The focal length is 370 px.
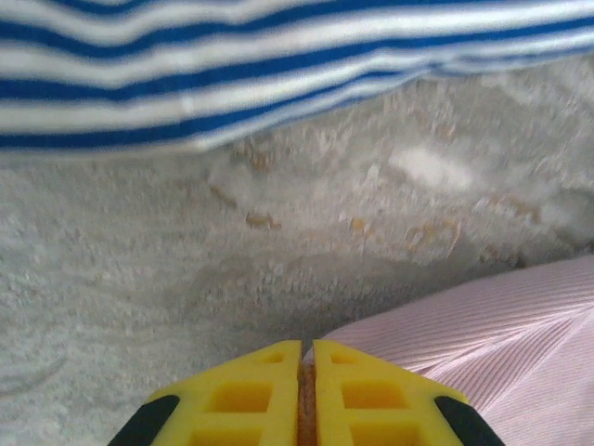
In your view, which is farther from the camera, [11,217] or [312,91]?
[11,217]

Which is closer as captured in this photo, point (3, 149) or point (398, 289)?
point (3, 149)

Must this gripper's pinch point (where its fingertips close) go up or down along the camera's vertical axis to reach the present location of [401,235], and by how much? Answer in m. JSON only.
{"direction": "up", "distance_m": 0.031}

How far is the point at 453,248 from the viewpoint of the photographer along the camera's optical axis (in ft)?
0.449

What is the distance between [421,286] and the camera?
13.7 centimetres

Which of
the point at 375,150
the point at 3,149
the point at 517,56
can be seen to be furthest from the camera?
the point at 375,150

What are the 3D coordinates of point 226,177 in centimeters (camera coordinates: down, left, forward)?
(-1.5, 2.4, 11.7)

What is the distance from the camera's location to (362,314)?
0.135 metres

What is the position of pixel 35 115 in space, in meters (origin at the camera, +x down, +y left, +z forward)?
(-0.019, 0.048, 0.065)

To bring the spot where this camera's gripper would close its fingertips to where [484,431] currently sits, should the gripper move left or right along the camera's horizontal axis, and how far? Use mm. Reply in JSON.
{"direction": "right", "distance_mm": 26}

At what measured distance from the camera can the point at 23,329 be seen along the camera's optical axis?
11.3cm

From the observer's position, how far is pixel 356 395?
0.071m

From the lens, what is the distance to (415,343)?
0.111m

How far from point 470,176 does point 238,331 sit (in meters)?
0.100

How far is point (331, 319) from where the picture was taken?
0.435ft

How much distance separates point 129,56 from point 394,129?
8.4cm

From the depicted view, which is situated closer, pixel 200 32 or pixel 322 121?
pixel 200 32

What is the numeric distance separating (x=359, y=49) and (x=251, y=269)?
7.5cm

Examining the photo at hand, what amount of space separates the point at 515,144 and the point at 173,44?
4.78 inches

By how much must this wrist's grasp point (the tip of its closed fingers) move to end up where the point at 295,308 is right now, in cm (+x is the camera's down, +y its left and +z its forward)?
(-0.5, 0.3, 3.6)

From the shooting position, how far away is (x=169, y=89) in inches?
2.97

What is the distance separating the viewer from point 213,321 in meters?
0.125

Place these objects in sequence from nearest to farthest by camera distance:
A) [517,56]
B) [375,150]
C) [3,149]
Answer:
1. [3,149]
2. [517,56]
3. [375,150]

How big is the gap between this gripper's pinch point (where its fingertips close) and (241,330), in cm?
4.1

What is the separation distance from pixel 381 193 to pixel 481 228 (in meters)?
0.043

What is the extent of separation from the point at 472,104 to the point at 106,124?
0.381ft

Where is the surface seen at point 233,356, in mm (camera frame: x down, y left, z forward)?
(47, 24, 128)
